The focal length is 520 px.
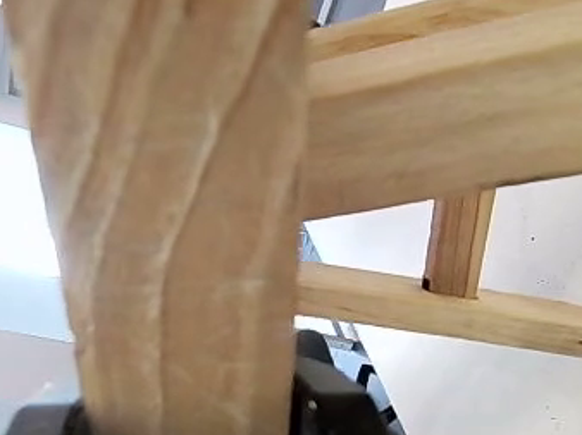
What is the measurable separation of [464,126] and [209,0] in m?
0.050

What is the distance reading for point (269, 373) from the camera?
6.9cm

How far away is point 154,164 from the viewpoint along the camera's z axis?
0.216 ft

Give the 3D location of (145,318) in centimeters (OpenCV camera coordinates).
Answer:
(-1.9, 1.3, 6.7)

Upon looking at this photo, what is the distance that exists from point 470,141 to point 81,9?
0.211 feet

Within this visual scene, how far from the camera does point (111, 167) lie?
6.6 cm

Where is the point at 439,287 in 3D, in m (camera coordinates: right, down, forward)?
(0.070, 0.034, 0.258)

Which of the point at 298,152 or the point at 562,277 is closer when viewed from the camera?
the point at 298,152

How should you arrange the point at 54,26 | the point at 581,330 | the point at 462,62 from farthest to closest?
the point at 581,330, the point at 462,62, the point at 54,26

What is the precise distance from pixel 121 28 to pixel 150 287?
0.103 feet

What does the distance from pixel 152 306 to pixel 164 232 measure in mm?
10

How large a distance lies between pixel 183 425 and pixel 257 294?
0.022 meters

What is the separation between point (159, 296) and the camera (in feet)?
0.220

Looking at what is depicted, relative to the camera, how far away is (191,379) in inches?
2.69

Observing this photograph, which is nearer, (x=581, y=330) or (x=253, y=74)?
(x=253, y=74)

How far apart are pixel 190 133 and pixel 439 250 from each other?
20.7 centimetres

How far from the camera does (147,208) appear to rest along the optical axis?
0.217 ft

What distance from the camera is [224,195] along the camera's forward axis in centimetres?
6.7

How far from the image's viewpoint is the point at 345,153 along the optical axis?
3.70 inches

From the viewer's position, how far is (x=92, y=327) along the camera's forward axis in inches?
2.62

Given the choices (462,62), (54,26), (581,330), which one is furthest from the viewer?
(581,330)

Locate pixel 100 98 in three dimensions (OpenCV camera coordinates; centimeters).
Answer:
(-2.3, -1.5, 6.5)

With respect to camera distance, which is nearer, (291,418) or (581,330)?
(291,418)
